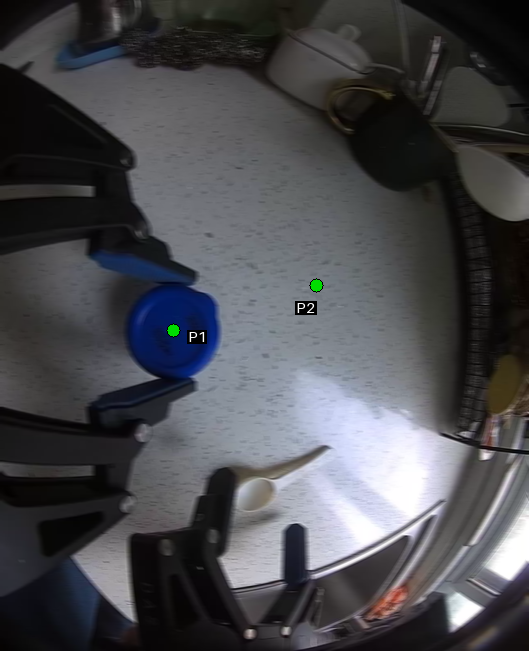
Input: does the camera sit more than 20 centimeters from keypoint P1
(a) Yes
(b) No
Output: (b)
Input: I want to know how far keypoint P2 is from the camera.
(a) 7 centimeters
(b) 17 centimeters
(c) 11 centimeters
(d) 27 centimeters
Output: (b)
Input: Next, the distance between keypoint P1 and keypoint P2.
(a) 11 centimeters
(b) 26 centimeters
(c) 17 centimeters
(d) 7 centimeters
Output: (a)
